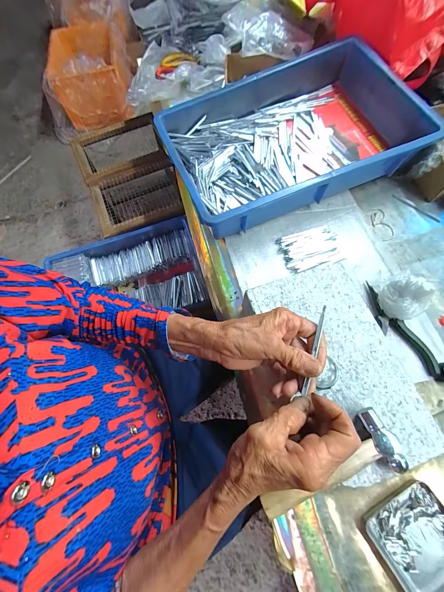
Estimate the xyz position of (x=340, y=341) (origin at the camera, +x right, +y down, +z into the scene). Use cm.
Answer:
(14.6, 5.7, 31.4)

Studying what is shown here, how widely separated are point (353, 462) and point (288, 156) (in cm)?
52.1

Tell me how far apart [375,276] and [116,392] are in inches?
16.92

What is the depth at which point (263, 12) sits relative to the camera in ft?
1.723

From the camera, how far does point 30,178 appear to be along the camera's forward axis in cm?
139.7

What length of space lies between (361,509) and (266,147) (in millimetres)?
618

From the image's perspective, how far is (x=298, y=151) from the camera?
517 millimetres

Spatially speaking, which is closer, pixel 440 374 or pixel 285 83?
pixel 440 374

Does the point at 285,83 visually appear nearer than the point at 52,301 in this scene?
No

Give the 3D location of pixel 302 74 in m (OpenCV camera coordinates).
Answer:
(0.160, -0.445, 0.517)

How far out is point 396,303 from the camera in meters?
0.371

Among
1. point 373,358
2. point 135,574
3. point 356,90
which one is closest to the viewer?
point 135,574

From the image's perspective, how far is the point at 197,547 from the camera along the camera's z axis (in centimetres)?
20.5

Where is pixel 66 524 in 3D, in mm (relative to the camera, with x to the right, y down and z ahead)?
(-110, 161, 165)

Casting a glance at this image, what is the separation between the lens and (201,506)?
0.217m

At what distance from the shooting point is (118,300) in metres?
0.290

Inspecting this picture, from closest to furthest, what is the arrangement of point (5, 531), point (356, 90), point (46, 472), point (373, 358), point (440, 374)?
1. point (5, 531)
2. point (46, 472)
3. point (373, 358)
4. point (440, 374)
5. point (356, 90)

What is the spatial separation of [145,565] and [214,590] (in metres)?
0.734

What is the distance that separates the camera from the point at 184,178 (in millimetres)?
417

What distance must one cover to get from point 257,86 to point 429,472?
27.52 inches

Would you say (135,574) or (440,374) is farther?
(440,374)

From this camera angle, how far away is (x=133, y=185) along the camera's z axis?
1.086 meters

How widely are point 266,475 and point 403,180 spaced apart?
0.578 metres
